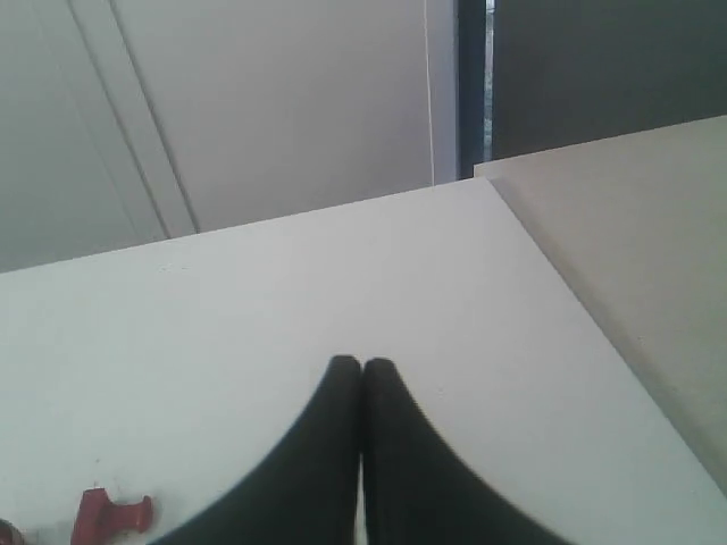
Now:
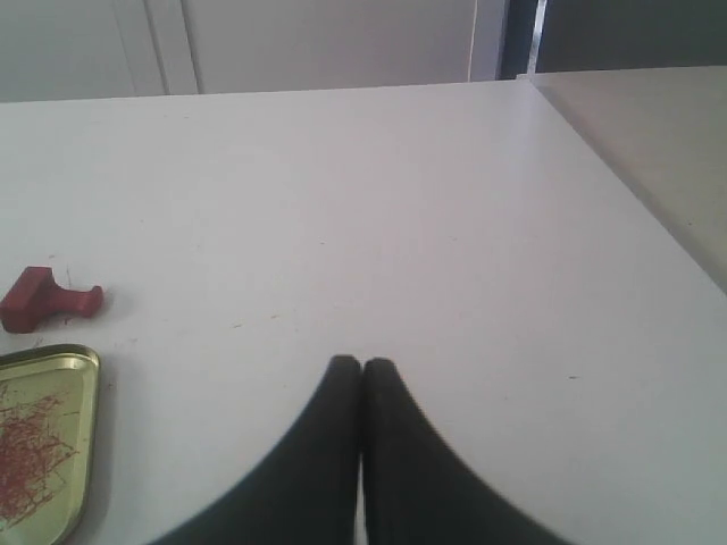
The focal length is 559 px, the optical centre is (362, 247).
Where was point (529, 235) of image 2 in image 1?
[508, 377]
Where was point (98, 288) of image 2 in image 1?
[147, 498]
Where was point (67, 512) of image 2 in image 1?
out of view
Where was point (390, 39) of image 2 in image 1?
[355, 140]
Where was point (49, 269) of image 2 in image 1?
[103, 490]
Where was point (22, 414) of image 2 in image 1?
out of view
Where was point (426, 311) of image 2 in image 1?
hidden
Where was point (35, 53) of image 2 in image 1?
[28, 206]
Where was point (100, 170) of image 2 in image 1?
[119, 347]
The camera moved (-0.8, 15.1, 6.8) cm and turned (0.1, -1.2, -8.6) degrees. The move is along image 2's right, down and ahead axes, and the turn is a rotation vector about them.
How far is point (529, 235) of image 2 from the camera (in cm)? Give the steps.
In image 1: (508, 377)
Lens distortion: small
With the camera's turn undone = (508, 377) rotated by (-0.1, 1.2, 8.6) degrees = (499, 400)
Parallax in y = 400 - 235 = 165 px
Pixels from centre = 400 - 247 = 153 px
Depth = (focal length * move down - pixels from centre * move ahead) / parallax = (559 * 15.1 - 153 * 6.8) / 165 = (8440.9 - 1040.4) / 165 = 7400.5 / 165 = 44.9 cm
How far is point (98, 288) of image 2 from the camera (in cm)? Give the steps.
In image 1: (147, 498)
Lens distortion: small
With the camera's turn undone = (147, 498) rotated by (-0.1, 1.2, 8.6) degrees = (125, 463)
Parallax in y = 463 - 288 = 175 px
Pixels from centre = 463 - 247 = 216 px
Depth = (focal length * move down - pixels from centre * move ahead) / parallax = (559 * 15.1 - 216 * 6.8) / 175 = (8440.9 - 1468.8) / 175 = 6972.1 / 175 = 39.8 cm
